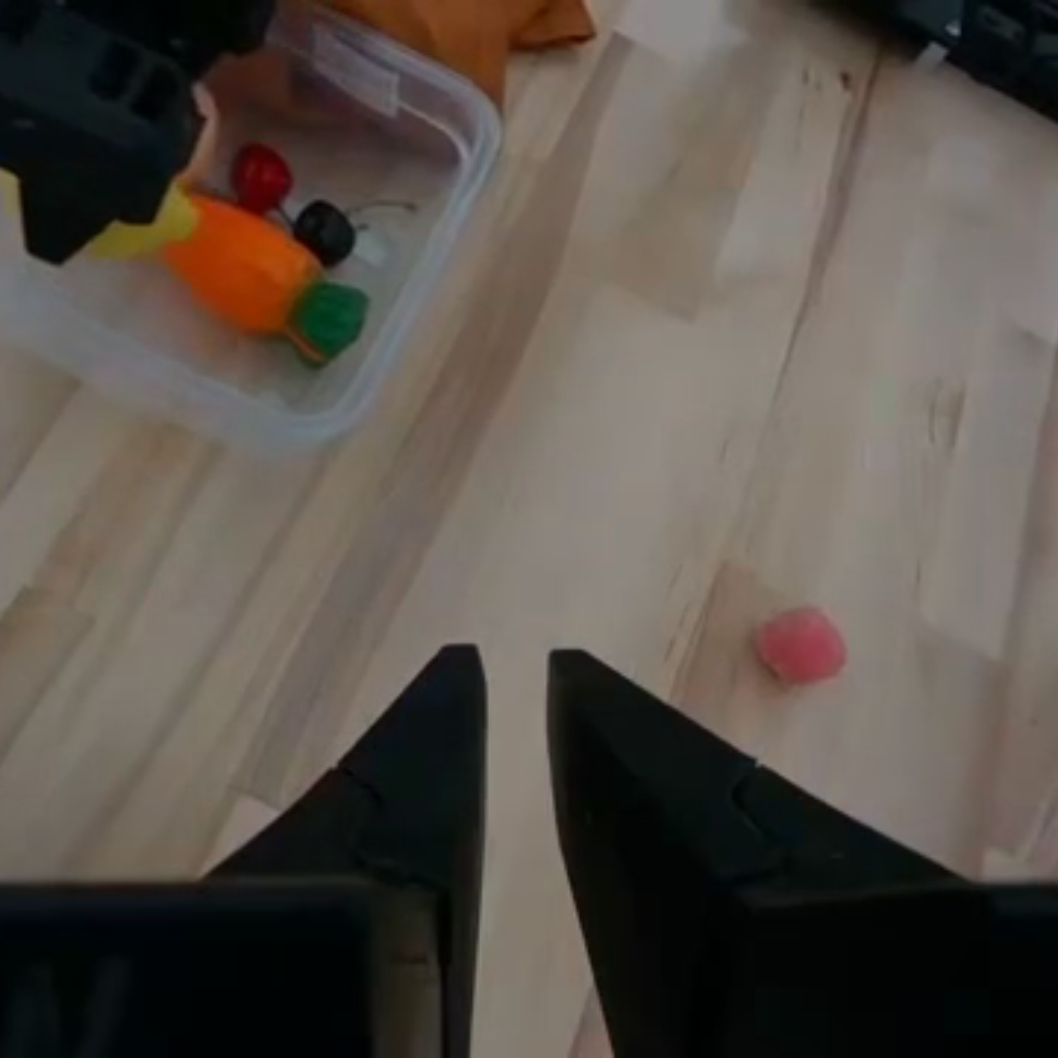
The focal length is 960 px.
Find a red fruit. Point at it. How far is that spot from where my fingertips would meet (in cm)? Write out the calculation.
Where the fingertips would meet: pixel (521, 705), depth ≈ 11.0 cm
Red fruit: pixel (800, 642), depth ≈ 37.0 cm
Ahead = object depth - fingertip depth = 37.0 - 11.0 = 26.0 cm
Right of the fingertips ≈ 13.3 cm
Down from the fingertips ≈ 2.1 cm
Straight-line distance = √(ahead² + right² + down²) = √(26.0² + 13.3² + 2.1²) = 29.3 cm
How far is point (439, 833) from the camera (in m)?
0.07
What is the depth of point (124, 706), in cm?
31.0
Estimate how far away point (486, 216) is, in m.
0.42
